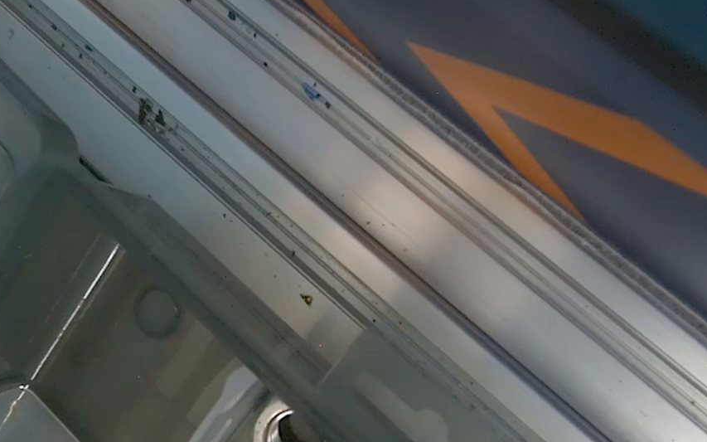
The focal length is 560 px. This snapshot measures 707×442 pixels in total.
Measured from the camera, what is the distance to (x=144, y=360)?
0.159m

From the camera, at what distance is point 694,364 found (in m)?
0.190

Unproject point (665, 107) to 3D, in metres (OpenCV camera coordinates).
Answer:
(0.045, -0.015, 0.094)

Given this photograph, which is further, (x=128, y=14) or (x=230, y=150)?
(x=128, y=14)

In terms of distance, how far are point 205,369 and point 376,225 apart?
0.256ft

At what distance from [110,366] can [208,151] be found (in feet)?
0.239

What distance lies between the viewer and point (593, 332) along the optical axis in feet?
0.636

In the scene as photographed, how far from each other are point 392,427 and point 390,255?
96 millimetres

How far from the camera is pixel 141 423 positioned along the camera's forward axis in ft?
0.517

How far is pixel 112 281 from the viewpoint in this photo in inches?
6.34

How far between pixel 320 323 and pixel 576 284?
85 mm

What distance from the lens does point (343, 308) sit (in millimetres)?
175

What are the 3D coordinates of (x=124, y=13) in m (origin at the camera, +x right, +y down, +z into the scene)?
(-0.091, -0.076, 0.219)

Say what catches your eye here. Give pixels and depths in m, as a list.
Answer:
- aluminium rail (475, 260): 0.199 m

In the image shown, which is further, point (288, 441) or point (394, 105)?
point (394, 105)

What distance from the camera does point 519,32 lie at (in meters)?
0.108

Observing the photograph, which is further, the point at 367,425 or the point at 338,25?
the point at 338,25

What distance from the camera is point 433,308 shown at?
173 mm
